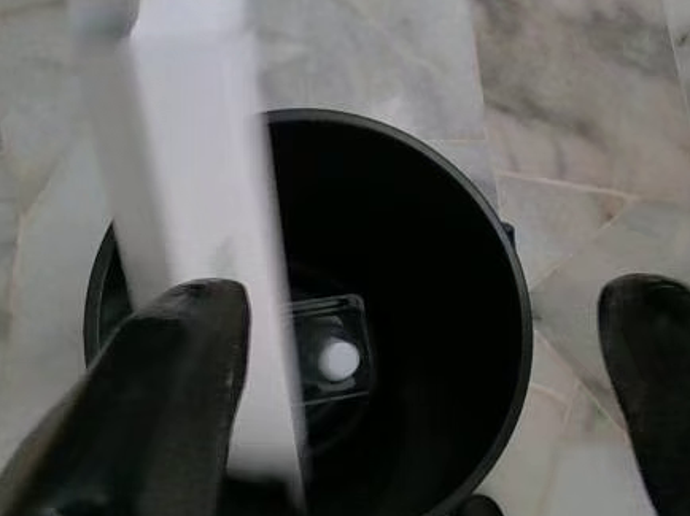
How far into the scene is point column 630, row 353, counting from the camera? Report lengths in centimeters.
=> Approx. 9cm
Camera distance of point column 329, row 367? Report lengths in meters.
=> Approx. 0.66m
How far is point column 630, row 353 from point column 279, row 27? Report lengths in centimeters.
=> Approx. 77cm
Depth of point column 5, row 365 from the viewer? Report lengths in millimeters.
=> Approx. 633mm
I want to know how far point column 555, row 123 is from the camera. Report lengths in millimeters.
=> Approx. 839mm
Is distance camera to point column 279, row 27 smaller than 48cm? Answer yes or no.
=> No
